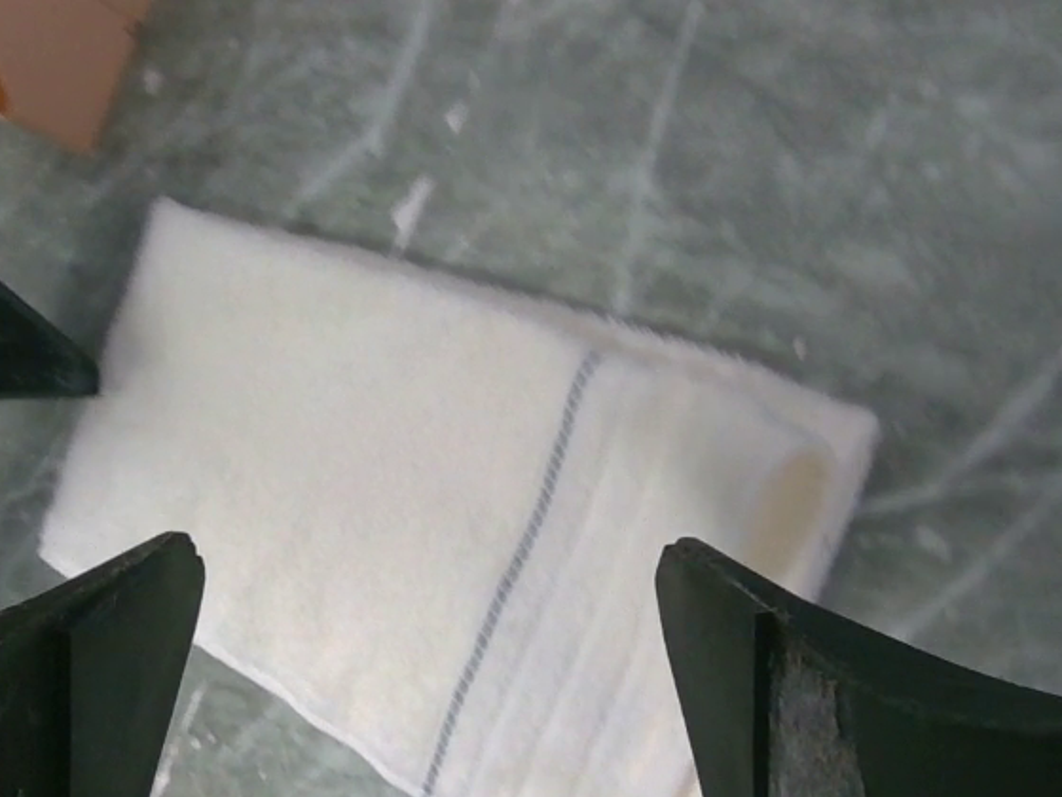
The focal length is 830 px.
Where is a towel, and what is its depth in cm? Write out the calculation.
Position in the image: (429, 450)
Endpoints: (353, 748), (526, 298)
Span in pixels = √((526 - 353)² + (748 - 298)²) = 482 px
True span ≈ 15.8 cm
Distance from the camera = focal length · true span / span in pixels = 830 · 15.8 / 482 = 27.2 cm
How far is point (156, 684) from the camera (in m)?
0.129
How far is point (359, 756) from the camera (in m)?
0.288
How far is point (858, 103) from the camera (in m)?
0.232
